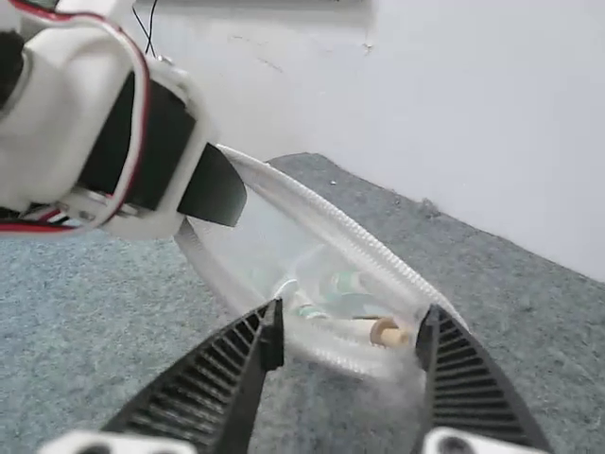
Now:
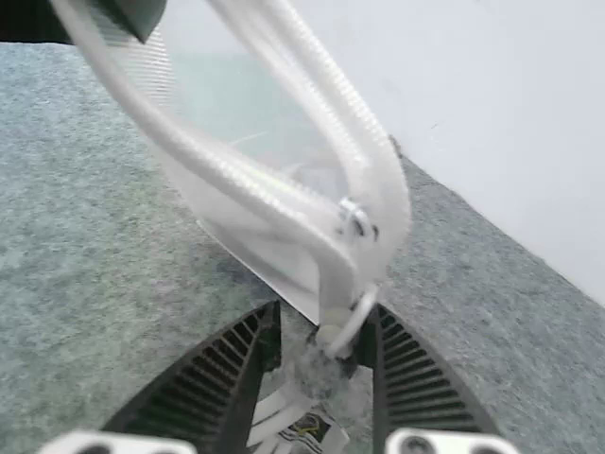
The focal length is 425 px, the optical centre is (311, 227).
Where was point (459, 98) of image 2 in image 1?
[479, 151]
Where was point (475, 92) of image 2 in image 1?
[492, 142]
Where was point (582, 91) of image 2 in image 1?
[592, 119]
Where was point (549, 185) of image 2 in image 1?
[590, 211]
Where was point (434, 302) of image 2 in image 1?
[503, 351]
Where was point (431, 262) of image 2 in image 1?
[492, 312]
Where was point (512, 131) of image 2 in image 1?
[538, 169]
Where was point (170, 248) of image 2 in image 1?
hidden
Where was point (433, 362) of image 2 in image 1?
on the gripper
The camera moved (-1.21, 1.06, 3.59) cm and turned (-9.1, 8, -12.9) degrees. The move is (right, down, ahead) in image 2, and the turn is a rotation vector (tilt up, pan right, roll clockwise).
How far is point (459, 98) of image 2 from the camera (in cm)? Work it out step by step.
Match in image 1: (479, 151)
Lens distortion: small
Without the rotation = (479, 151) rotated by (9.1, -8, 12.9) degrees = (438, 118)
Disparity in x = 438 − 459 = -21 px
Pixels from centre = 438 − 311 = 127 px
Depth = (focal length × move right − pixels from centre × move ahead) / disparity = (425 × (-1.21) − 127 × 3.59) / (-21) = (-514.25 − 455.93) / (-21) = -970.18 / (-21) = 46.2 cm
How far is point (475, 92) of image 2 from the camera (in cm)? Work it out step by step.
Match in image 1: (492, 142)
Lens distortion: small
Without the rotation = (492, 142) rotated by (9.1, -8, 12.9) degrees = (452, 112)
Disparity in x = 452 − 475 = -23 px
Pixels from centre = 452 − 311 = 141 px
Depth = (focal length × move right − pixels from centre × move ahead) / disparity = (425 × (-1.21) − 141 × 3.59) / (-23) = (-514.25 − 506.19) / (-23) = -1020.44 / (-23) = 44.4 cm
